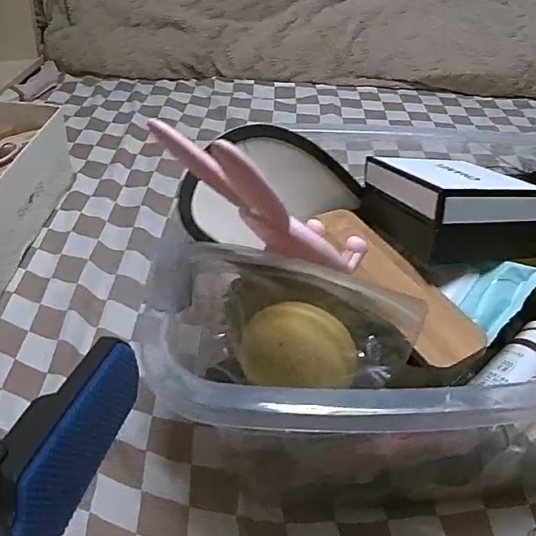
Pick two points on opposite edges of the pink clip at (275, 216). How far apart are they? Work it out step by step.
True size ~ 12.9 cm
Opposite edges: (147, 123), (351, 272)
Size in the image = sqrt((351 - 147)**2 + (272 - 123)**2) = 253 px
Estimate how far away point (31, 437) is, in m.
0.069
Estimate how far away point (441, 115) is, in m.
0.884
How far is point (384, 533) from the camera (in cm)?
31.4
